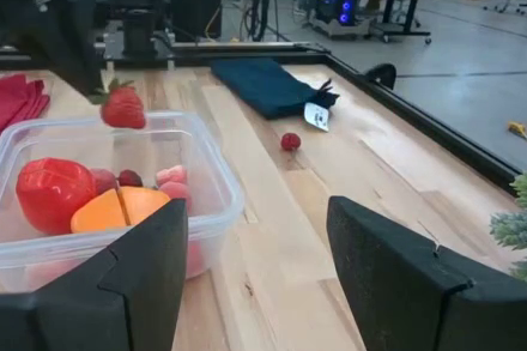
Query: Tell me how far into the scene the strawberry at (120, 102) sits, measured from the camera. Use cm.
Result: Around 29.4 centimetres.
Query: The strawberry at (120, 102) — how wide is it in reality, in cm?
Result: Something like 3.1 centimetres.
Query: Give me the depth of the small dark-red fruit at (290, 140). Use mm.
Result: Looks like 455 millimetres.
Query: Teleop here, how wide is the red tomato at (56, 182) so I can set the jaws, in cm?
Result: Around 5.2 centimetres across.
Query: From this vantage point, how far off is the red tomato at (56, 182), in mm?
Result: I'd estimate 290 millimetres.
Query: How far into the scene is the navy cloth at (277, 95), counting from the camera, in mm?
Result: Roughly 569 millimetres.
